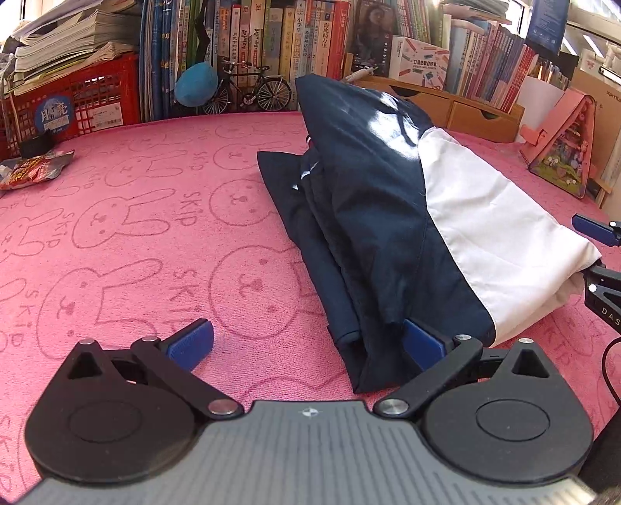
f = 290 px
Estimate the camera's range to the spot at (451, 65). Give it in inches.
About 19.3 inches.

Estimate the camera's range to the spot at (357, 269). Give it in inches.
About 6.6 inches.

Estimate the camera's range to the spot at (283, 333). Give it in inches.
About 6.4 inches.

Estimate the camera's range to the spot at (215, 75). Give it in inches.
About 15.4 inches.

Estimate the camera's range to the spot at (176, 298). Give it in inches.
About 6.7 inches.

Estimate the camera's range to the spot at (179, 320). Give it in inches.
About 6.2 inches.

